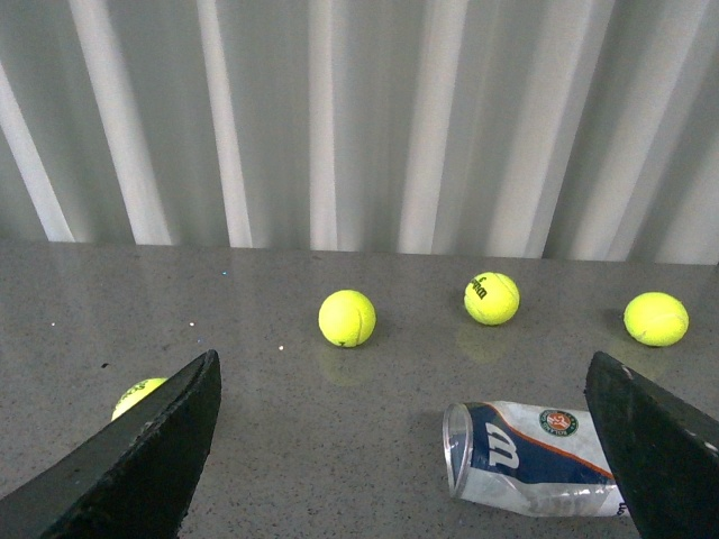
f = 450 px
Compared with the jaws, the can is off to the right.
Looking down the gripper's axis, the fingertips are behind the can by 0.139 m.
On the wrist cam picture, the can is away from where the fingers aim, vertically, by 0.212 m down.
